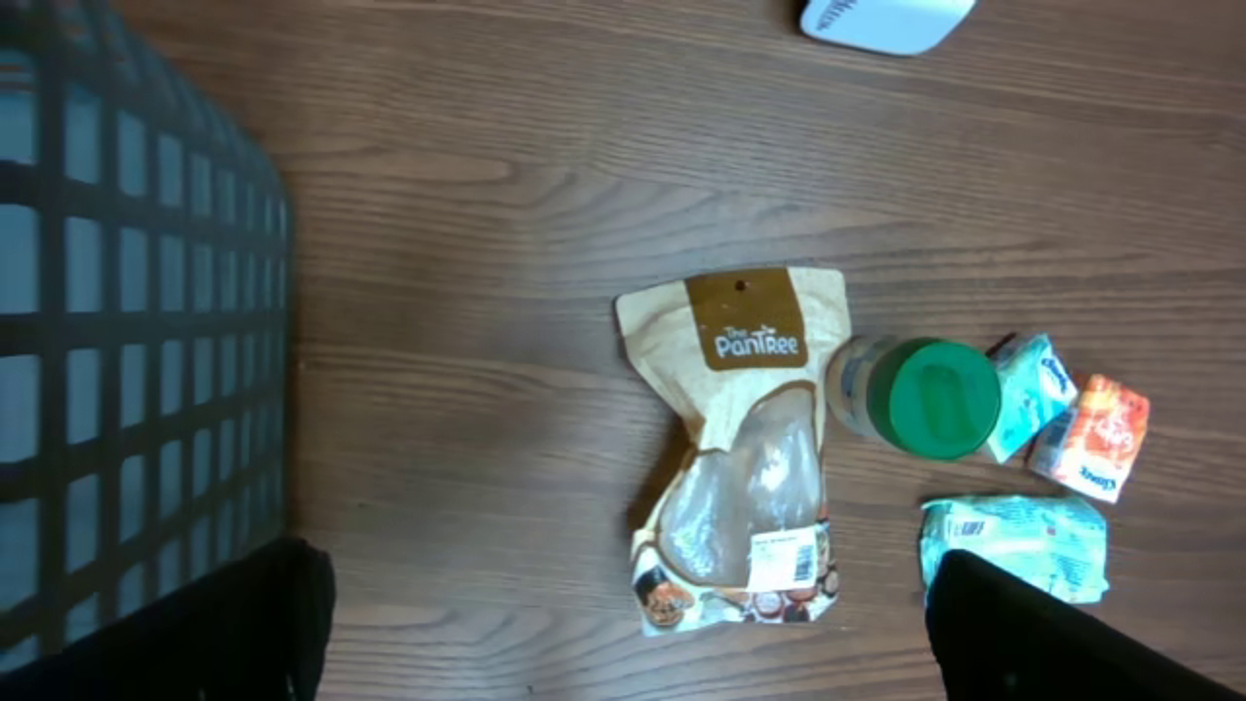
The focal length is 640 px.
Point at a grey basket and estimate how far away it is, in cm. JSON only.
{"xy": [145, 205], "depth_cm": 20.2}
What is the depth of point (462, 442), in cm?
39.9
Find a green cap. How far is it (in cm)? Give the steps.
Location: (931, 392)
Endpoints: (867, 399), (999, 399)
Span in pixels = 999 - 867 = 132 px
Real span ≈ 7.1 cm
Distance = focal length · real span / span in pixels = 640 · 7.1 / 132 = 34.4 cm
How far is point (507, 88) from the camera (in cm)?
38.8
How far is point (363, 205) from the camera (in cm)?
38.4
